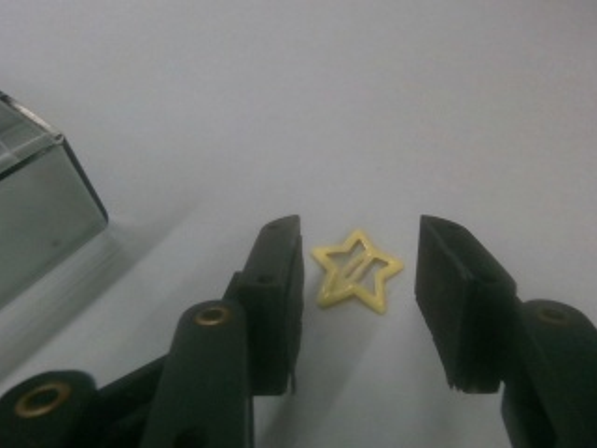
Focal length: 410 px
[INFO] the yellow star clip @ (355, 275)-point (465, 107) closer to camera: the yellow star clip @ (355, 275)
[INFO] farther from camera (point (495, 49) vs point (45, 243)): point (495, 49)
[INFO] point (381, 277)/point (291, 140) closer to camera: point (381, 277)
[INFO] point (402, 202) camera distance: 15.0 centimeters
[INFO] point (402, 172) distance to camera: 15.8 centimeters
